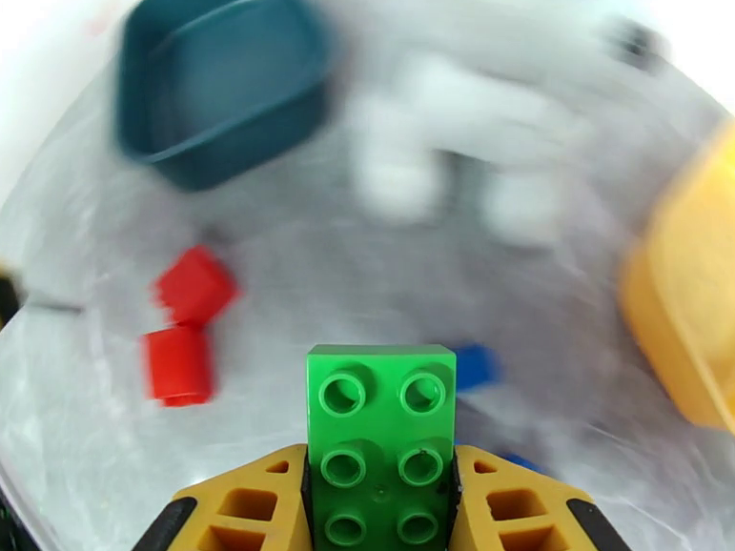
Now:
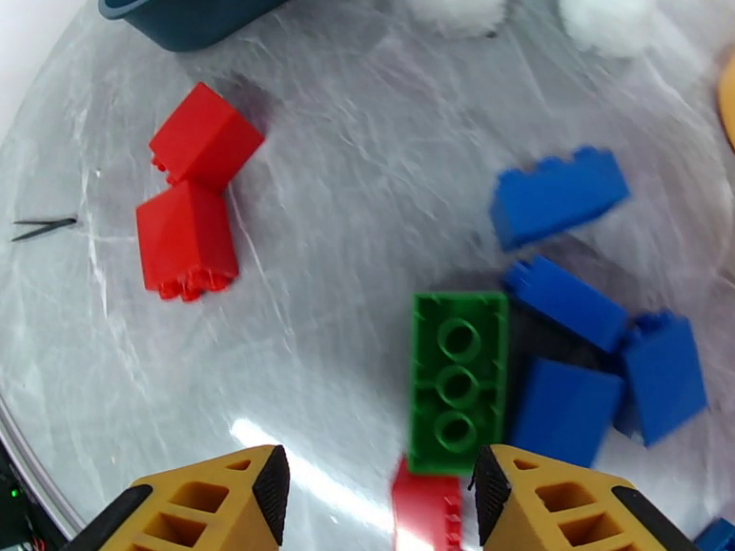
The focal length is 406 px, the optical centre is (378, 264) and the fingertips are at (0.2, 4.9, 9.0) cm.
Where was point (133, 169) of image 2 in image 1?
[137, 284]
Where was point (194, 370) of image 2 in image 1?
[179, 453]
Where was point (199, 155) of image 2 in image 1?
[196, 306]
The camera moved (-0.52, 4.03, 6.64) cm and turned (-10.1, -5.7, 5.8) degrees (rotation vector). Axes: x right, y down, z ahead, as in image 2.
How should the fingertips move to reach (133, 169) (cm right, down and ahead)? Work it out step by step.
Match in image 1: (137, 284)
Lens distortion: too large to triangulate
Estimated depth ≈ 19.3 cm
Right of the camera ≈ -14.0 cm
Down from the camera ≈ -5.5 cm
From the fingertips = (right, down, depth) − fingertips = (-14.0, -5.5, 19.3) − (0.2, 4.9, 9.0) = (-14.2, -10.4, 10.3) cm
Would closing now pinch that exact spot? no
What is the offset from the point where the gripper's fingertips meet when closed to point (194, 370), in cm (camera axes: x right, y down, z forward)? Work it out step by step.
Match in image 1: (179, 453)
Lens distortion: too large to triangulate
Estimated depth ≈ 16.9 cm
Right of the camera ≈ -8.6 cm
Down from the camera ≈ 4.9 cm
From the fingertips = (right, down, depth) − fingertips = (-8.6, 4.9, 16.9) − (0.2, 4.9, 9.0) = (-8.8, 0.0, 7.9) cm
Would closing now pinch that exact spot? no
